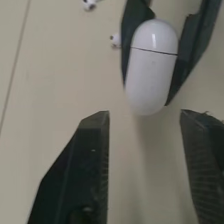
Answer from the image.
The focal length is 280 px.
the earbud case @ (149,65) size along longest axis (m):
0.046
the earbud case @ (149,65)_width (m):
0.021
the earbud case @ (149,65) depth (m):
0.127
